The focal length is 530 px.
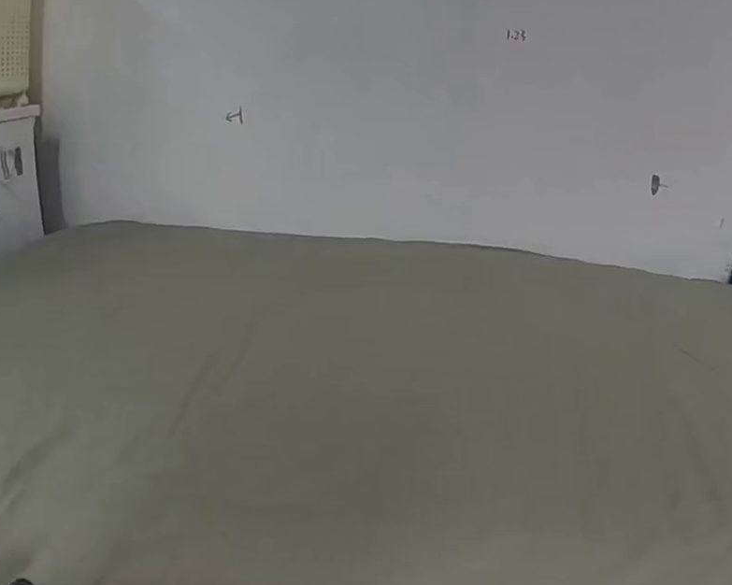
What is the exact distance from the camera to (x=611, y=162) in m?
1.041

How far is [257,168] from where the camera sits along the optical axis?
127.8cm

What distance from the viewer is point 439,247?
110.7 centimetres

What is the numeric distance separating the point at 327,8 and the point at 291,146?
328 mm

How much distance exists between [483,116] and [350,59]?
1.066 ft

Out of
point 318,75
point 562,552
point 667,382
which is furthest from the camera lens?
point 318,75

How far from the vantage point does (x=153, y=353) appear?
0.599 metres

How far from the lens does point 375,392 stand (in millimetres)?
509

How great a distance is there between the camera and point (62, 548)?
315mm

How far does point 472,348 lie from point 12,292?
0.806 meters

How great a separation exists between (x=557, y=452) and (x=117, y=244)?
105.2 centimetres

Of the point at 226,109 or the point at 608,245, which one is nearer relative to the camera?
the point at 608,245

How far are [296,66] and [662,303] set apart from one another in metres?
0.931

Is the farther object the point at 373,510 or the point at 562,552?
the point at 373,510

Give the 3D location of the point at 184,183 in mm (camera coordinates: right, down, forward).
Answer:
(-476, -289, 1347)

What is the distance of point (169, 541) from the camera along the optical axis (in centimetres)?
32.6

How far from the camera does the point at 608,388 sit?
0.510 meters

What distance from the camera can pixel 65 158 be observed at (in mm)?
1439

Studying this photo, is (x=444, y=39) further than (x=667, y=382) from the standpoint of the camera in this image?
Yes

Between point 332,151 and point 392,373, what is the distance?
0.789 m

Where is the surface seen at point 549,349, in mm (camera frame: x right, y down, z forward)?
(216, 66, 600)

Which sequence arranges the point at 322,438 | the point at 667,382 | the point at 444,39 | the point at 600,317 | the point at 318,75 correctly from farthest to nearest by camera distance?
the point at 318,75 > the point at 444,39 > the point at 600,317 > the point at 667,382 > the point at 322,438

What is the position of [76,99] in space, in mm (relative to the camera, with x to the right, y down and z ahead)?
(-852, -573, 1374)
